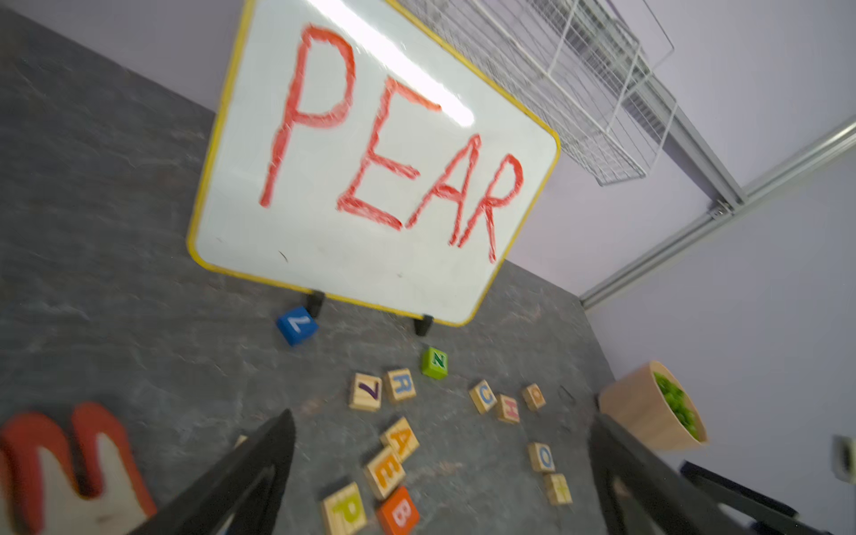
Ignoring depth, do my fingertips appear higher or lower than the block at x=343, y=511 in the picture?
The fingertips are higher in the picture.
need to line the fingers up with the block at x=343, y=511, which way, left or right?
Hmm, left.
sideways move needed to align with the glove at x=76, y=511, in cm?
Something like 20.1 centimeters to the left.
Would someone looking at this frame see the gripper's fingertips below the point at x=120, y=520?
No.
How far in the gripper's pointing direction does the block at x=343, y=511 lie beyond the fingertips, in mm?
Roughly 76 millimeters.
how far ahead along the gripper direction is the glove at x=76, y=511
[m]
0.030 meters more.
